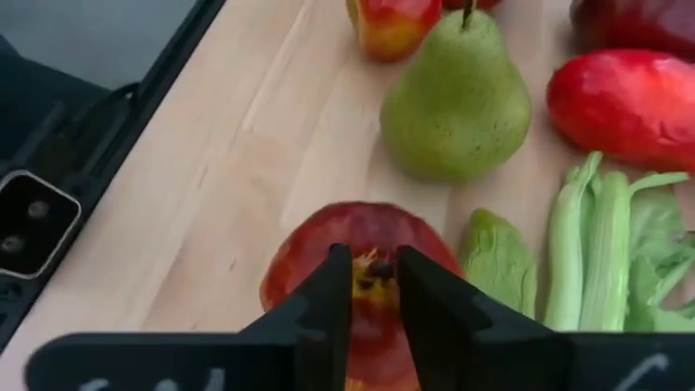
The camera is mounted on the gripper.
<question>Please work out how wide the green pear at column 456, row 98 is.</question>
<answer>0.068 m</answer>
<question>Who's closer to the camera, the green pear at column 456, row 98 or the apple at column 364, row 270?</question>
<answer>the apple</answer>
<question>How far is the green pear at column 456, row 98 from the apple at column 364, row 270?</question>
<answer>0.094 m</answer>
